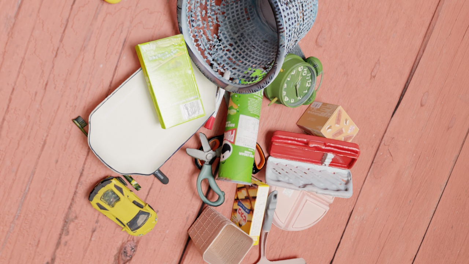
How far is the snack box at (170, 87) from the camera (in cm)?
61.5
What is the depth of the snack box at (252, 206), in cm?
76.1
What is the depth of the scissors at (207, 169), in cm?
71.5
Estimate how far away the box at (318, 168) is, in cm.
75.8
